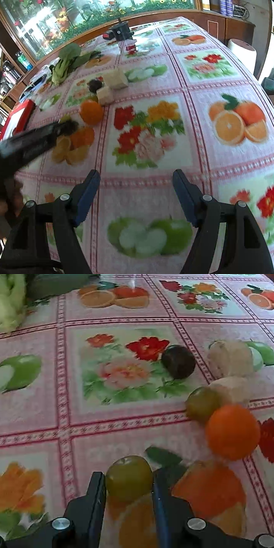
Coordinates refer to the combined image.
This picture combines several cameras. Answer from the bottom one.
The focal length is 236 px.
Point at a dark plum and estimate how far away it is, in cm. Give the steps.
Pixel: (178, 361)
Edges: (167, 346), (189, 375)
Size in pixels = sqrt((189 - 167)**2 + (375 - 346)**2) = 36 px
Actual size ~ 2.9 cm
Distance = focal length * actual size / size in pixels = 236 * 2.9 / 36 = 19.0 cm
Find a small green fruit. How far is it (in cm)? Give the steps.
Pixel: (130, 477)
Edges: (118, 460), (138, 498)
Size in pixels = sqrt((138 - 118)**2 + (498 - 460)**2) = 43 px
Actual size ~ 2.2 cm
Distance = focal length * actual size / size in pixels = 236 * 2.2 / 43 = 12.1 cm
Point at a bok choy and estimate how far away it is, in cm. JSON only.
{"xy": [9, 290], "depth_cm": 20.3}
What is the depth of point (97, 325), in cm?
22.0
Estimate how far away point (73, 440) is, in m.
0.150
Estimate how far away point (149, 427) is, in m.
0.160
